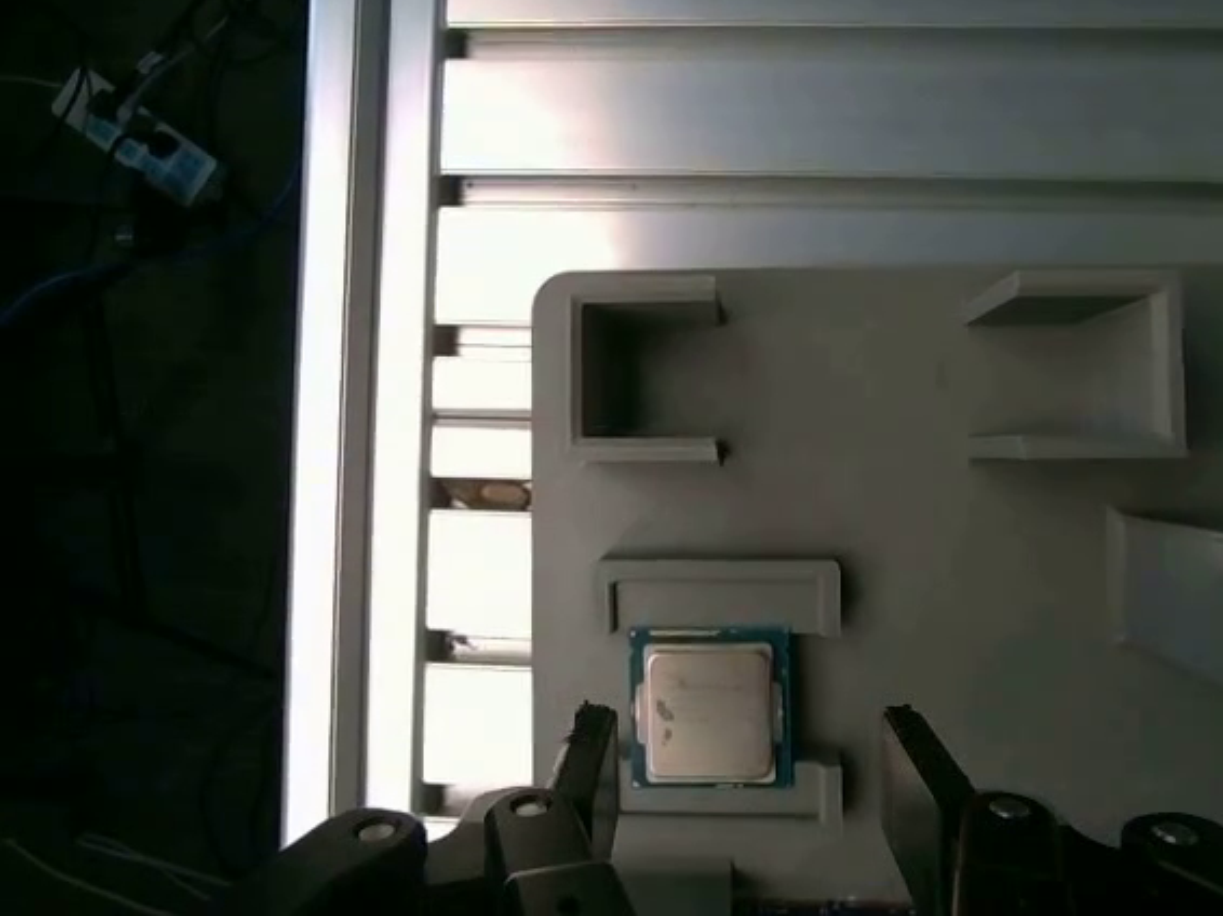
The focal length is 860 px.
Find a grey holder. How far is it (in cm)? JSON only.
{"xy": [1077, 342], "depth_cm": 20.8}
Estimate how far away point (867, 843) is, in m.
0.208
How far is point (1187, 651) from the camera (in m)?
0.176
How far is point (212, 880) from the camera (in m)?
1.078
